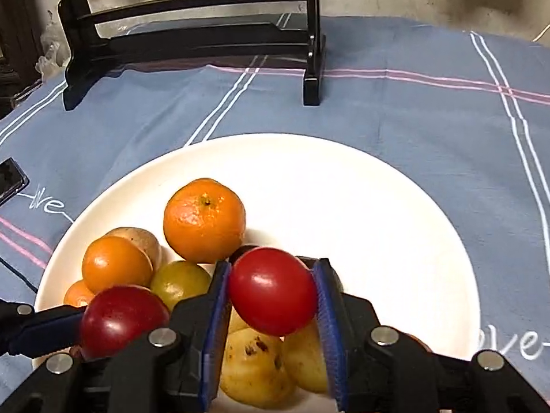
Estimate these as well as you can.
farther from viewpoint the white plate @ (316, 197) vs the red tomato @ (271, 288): white plate
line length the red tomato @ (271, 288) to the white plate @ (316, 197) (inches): 6
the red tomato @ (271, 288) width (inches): 1
